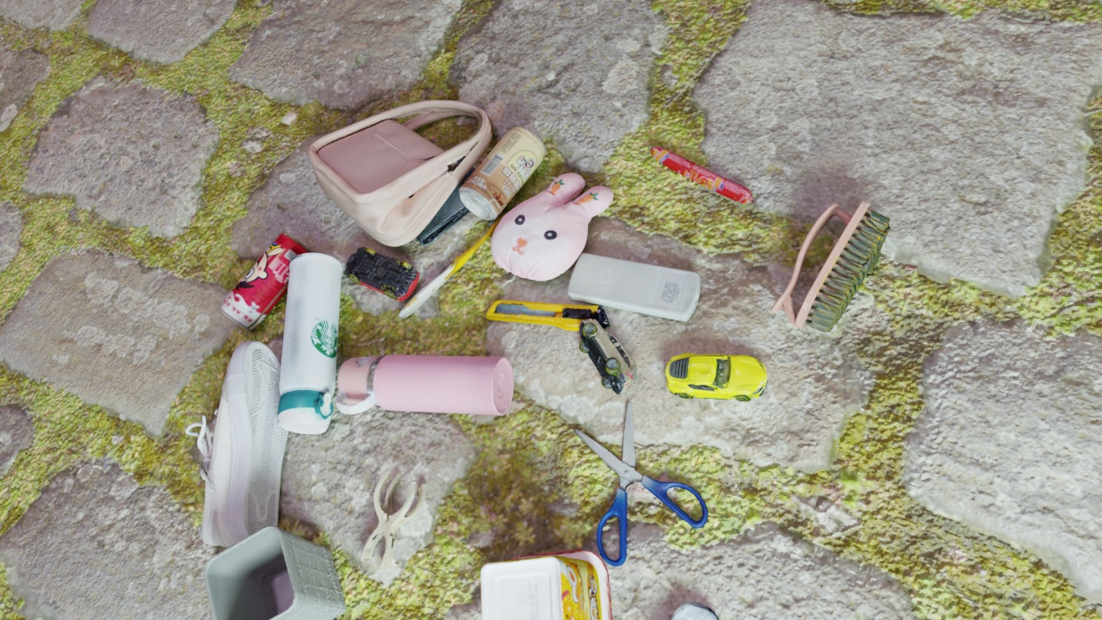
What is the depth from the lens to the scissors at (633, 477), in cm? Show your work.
Edges: (629, 401), (687, 523)
True span parallel to the image plane ≈ 13.8 cm
Apparent span = √((687 - 629)² + (523 - 401)²) = 135 px
Focal length ≈ 790 px
Distance from the camera = focal length · true span / apparent span = 790 · 13.8 / 135 = 80.8 cm
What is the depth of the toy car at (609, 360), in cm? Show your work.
Edges: (582, 320), (624, 386)
True span parallel to the image plane ≈ 8.6 cm
Apparent span = √((624 - 582)² + (386 - 320)²) = 78 px
Distance from the camera = focal length · true span / apparent span = 790 · 8.6 / 78 = 87.1 cm
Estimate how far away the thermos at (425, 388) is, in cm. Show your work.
Edges: (336, 384), (513, 385)
True span parallel to the image plane ≈ 20.1 cm
Apparent span = √((513 - 336)² + (385 - 384)²) = 177 px
Distance from the camera = focal length · true span / apparent span = 790 · 20.1 / 177 = 89.7 cm
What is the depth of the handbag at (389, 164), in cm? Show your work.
Edges: (480, 107), (368, 234)
True span parallel to the image plane ≈ 22.3 cm
Apparent span = √((480 - 368)² + (234 - 107)²) = 169 px
Distance from the camera = focal length · true span / apparent span = 790 · 22.3 / 169 = 104.2 cm
